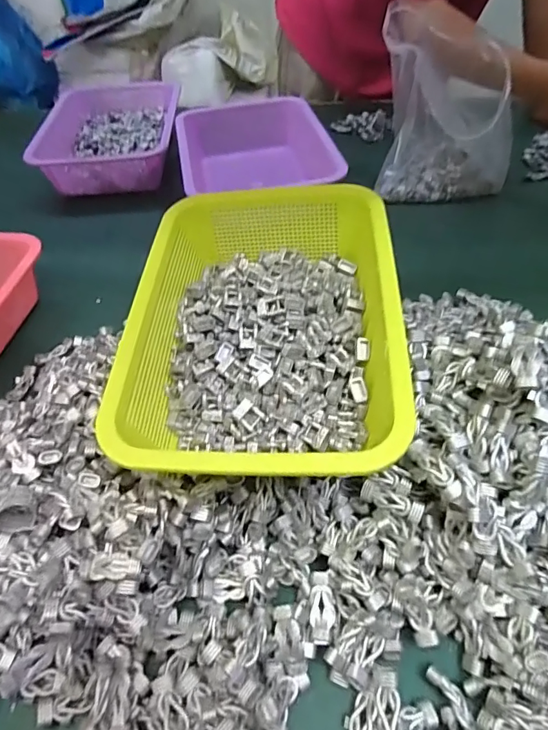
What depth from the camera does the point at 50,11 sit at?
1.40m

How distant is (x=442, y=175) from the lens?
68.0 centimetres

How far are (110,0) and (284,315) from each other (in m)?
1.54

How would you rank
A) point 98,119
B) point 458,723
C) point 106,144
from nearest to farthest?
point 458,723 < point 106,144 < point 98,119

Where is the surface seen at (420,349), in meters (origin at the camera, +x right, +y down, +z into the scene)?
(0.121, -0.014, 0.382)

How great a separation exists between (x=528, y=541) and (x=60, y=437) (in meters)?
0.36

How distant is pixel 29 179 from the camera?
0.71 m

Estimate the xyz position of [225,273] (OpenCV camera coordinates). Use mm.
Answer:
(-43, -83, 410)

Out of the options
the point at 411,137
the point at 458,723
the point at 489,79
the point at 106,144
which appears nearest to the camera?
the point at 458,723

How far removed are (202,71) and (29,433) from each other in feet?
4.64

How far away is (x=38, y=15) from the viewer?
4.503 ft

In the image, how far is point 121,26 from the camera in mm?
1296

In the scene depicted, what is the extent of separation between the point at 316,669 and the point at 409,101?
69.4cm

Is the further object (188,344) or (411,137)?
(411,137)

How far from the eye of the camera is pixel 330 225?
42.4 centimetres

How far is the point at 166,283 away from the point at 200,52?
1.35m

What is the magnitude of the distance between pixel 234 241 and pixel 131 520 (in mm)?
262

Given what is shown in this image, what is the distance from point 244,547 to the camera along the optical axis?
365 mm

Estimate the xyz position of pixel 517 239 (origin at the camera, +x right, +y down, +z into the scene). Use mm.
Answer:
(318, -166, 597)

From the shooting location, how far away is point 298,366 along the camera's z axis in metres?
0.35

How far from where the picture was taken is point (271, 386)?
0.34m

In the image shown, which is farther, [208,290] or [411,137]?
[411,137]

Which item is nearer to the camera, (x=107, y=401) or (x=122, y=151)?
(x=107, y=401)
